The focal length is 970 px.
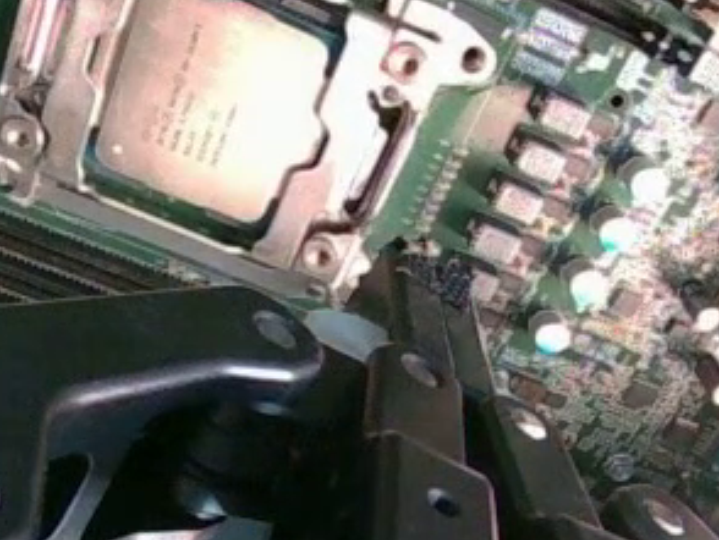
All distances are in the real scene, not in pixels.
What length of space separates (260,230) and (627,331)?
91 millimetres

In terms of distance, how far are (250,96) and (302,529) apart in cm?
11.3

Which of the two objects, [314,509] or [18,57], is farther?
[18,57]

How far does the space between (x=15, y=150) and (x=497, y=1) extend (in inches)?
4.14

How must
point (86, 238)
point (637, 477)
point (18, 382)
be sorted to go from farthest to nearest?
1. point (637, 477)
2. point (86, 238)
3. point (18, 382)

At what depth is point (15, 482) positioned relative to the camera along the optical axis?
74mm

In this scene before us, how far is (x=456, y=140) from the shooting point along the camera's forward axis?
214 millimetres

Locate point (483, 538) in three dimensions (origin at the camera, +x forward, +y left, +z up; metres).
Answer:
(0.089, -0.012, -0.025)

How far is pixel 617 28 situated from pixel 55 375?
14.9 cm

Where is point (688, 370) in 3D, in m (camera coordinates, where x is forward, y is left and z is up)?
(0.238, -0.081, -0.025)

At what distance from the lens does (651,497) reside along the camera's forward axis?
12.3cm

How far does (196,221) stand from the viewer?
0.718 feet

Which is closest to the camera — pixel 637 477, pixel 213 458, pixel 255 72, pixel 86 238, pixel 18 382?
pixel 18 382

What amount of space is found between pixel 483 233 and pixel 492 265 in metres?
0.01

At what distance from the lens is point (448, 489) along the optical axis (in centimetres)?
9.4

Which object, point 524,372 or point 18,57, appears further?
point 524,372

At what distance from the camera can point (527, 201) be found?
212 mm

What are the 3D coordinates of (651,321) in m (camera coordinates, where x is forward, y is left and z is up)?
(0.233, -0.070, -0.013)

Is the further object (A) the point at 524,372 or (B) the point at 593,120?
(A) the point at 524,372

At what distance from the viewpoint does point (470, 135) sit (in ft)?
0.70

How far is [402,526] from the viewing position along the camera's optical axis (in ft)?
0.28

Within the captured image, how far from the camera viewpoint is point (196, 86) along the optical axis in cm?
20.1
